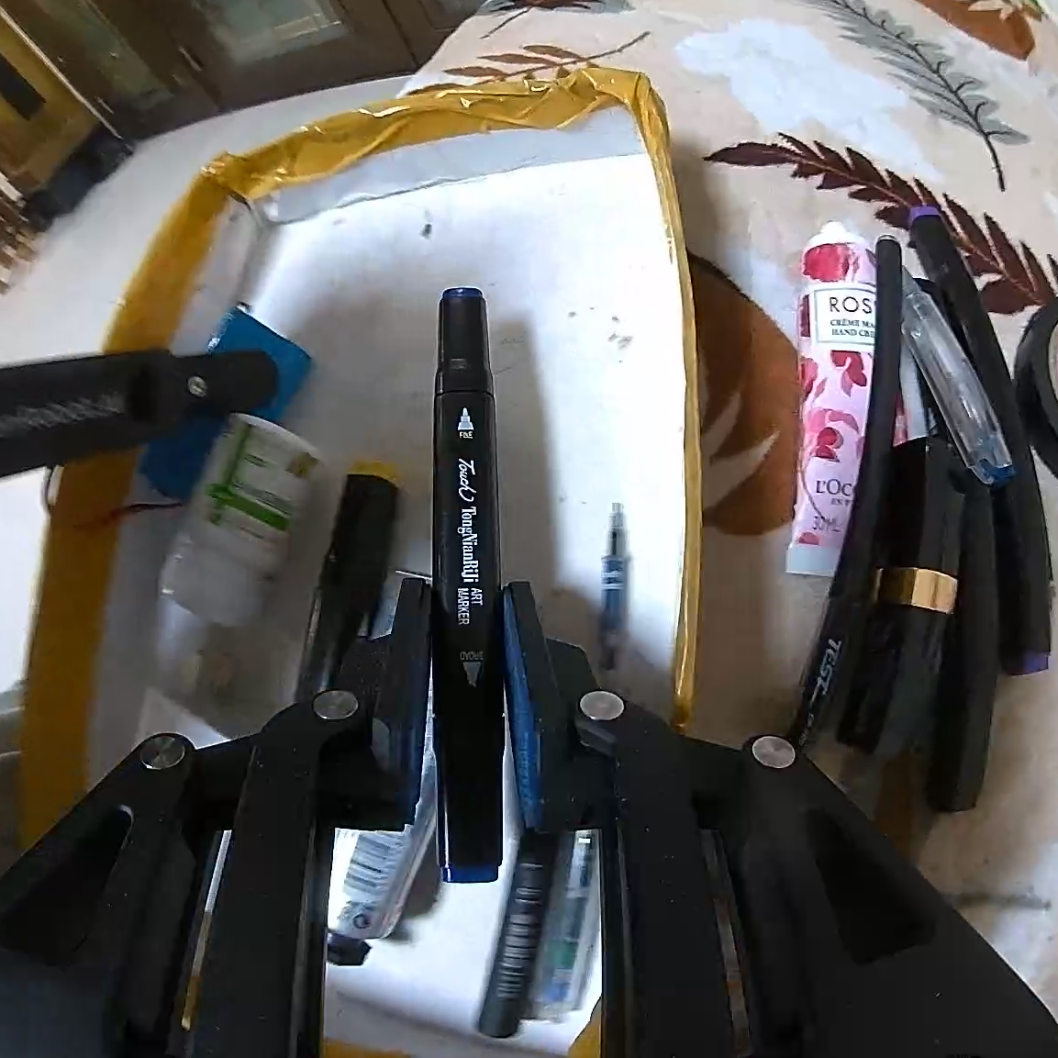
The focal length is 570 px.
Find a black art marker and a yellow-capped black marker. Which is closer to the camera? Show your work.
Black art marker: pixel (467, 508), depth ≈ 12.1 cm
Yellow-capped black marker: pixel (360, 545), depth ≈ 14.6 cm
Comparison: 12.1 < 14.6
Answer: black art marker
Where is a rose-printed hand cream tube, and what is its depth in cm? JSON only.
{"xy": [837, 380], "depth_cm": 12.1}
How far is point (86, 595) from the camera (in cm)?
15.7
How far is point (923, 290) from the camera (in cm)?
11.0
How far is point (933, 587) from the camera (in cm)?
9.0
